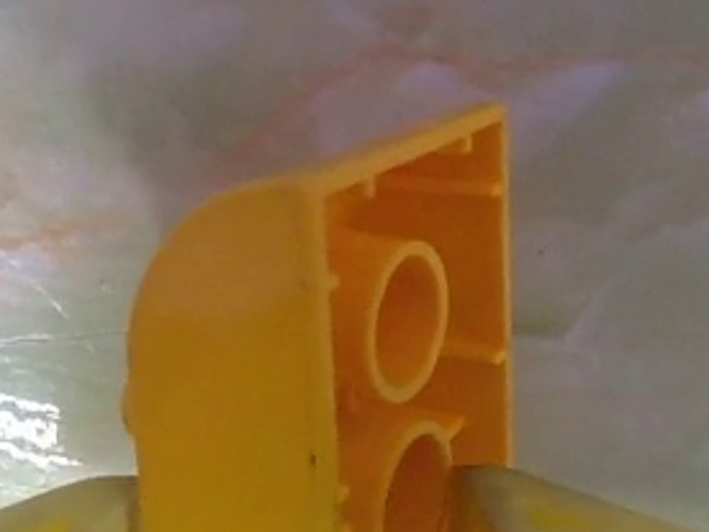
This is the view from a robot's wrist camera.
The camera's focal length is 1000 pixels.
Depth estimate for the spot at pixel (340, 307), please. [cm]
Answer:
Its depth is about 7.4 centimeters.
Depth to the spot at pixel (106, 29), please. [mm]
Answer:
Approximately 97 millimeters.
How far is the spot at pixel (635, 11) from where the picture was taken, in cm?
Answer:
Its depth is about 9.8 centimeters.
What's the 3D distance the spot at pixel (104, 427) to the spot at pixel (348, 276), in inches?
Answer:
The distance is about 2.0 inches.
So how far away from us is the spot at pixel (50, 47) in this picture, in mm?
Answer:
Approximately 98 millimeters.
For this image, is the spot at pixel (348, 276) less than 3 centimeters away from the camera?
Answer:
No.
